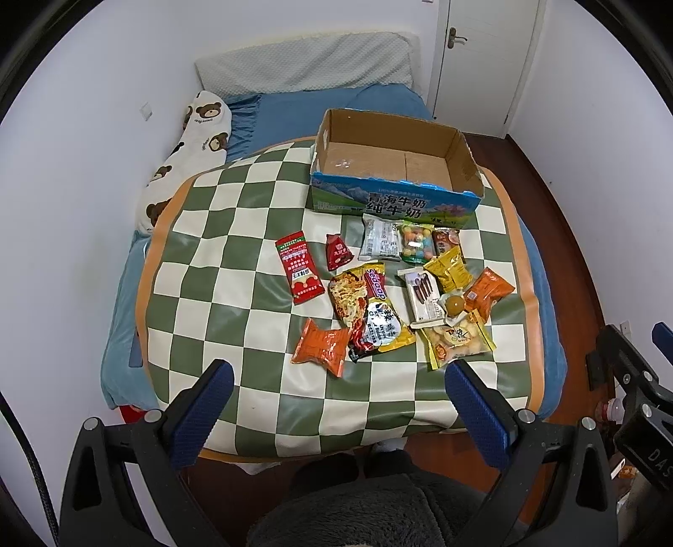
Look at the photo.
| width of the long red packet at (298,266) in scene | 6.1 centimetres |
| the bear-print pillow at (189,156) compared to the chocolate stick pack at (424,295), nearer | the chocolate stick pack |
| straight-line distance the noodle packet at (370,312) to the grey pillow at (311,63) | 148.3 centimetres |
